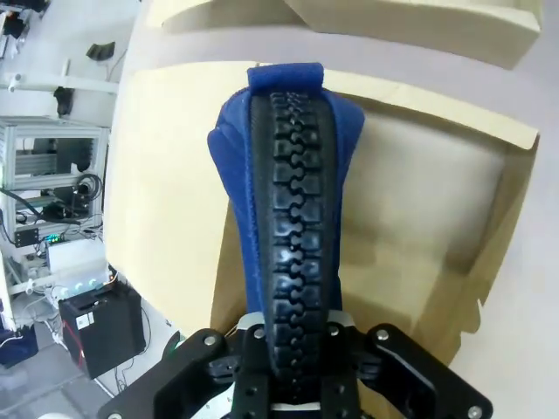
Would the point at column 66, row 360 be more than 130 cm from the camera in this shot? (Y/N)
Y.
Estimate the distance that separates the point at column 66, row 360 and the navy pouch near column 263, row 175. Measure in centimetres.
roughly 393.3 cm
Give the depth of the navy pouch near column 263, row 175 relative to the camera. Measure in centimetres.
Roughly 8.5 cm.
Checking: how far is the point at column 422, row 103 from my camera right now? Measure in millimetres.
Its depth is about 151 mm.
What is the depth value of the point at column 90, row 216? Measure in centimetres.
About 180.5 cm.
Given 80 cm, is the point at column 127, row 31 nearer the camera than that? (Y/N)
N.
